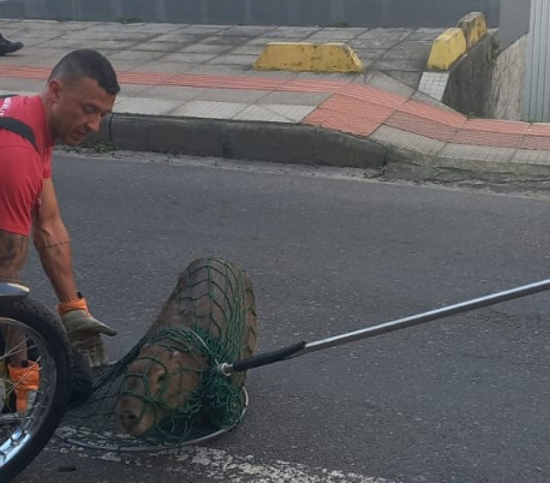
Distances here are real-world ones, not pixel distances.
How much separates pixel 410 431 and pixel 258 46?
280 inches

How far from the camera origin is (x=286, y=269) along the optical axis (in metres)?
5.04

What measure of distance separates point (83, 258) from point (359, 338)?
2357mm

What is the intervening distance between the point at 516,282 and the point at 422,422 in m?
1.47

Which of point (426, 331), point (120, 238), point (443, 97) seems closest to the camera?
point (426, 331)

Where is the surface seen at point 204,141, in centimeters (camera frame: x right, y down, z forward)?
(-53, -76, 723)

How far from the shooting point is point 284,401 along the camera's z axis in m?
3.75

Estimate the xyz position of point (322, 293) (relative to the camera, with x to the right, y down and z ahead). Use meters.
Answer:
(0.23, 0.26, 4.73)

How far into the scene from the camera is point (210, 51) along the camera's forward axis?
32.3ft

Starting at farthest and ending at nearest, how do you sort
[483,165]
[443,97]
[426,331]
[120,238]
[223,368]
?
[443,97]
[483,165]
[120,238]
[426,331]
[223,368]

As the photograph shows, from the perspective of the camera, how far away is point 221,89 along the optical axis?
26.7ft

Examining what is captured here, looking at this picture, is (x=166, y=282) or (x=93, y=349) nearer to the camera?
(x=93, y=349)

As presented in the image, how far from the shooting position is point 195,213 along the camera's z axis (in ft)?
19.4

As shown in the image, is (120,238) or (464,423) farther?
(120,238)

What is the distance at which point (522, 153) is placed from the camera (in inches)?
271

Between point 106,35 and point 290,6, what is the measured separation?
215 centimetres

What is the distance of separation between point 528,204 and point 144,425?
3.44 metres

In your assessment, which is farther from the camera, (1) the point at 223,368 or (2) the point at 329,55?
(2) the point at 329,55

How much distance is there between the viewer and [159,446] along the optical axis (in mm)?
3410

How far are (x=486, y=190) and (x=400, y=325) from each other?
3.22 meters

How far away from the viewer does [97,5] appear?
11.9m

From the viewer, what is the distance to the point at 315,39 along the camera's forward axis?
10.3 meters

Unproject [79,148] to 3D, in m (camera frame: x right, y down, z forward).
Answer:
(-1.52, -0.73, 7.49)
